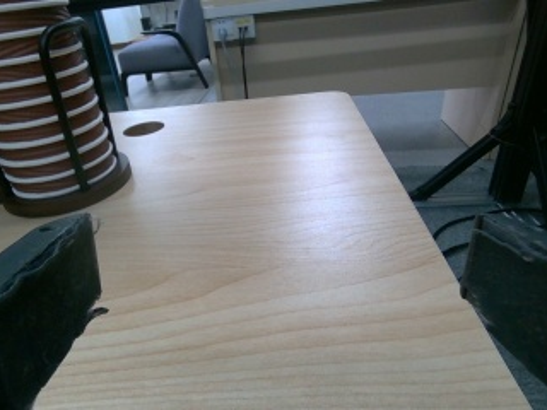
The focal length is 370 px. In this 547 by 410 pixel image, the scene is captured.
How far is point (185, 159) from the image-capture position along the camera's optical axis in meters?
0.344

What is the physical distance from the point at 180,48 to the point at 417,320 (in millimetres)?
3333

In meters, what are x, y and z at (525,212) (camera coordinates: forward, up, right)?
(1.347, -0.027, 0.874)

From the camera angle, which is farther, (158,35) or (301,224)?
(158,35)

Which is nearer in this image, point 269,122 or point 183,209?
point 183,209

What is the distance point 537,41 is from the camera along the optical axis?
1137 mm

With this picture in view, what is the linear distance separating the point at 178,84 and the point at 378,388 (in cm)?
373.0

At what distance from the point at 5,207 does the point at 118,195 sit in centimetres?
9.1

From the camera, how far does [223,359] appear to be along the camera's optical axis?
15.7 centimetres

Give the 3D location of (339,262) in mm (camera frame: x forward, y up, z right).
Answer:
(206, -31, 35)

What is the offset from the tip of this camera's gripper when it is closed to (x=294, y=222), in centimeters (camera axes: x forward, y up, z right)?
(12.8, -0.5, 1.2)

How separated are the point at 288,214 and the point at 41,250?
0.622ft

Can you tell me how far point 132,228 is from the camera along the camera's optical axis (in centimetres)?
24.9

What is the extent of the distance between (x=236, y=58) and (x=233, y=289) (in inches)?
58.98

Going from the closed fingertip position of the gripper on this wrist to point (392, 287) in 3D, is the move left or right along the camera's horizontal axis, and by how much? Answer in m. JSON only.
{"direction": "right", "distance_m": 0.057}

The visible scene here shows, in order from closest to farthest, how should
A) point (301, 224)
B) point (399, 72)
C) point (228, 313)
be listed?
point (228, 313), point (301, 224), point (399, 72)

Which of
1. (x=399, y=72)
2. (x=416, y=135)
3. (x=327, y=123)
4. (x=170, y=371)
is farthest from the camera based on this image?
(x=416, y=135)

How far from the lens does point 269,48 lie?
1.512m

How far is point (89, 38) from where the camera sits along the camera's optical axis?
0.277 meters

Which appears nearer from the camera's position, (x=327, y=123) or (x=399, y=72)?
(x=327, y=123)

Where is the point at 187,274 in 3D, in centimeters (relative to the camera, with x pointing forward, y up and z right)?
(20.6, -3.9, -4.9)

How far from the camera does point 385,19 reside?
1.452 m

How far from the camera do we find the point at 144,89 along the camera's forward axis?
3489 millimetres

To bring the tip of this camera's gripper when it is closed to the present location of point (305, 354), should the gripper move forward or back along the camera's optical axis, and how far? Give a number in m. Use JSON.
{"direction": "forward", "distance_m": 0.045}

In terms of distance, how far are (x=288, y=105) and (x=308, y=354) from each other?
0.357m

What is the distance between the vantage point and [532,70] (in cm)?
116.7

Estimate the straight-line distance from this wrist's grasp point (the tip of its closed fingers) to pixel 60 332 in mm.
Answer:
63
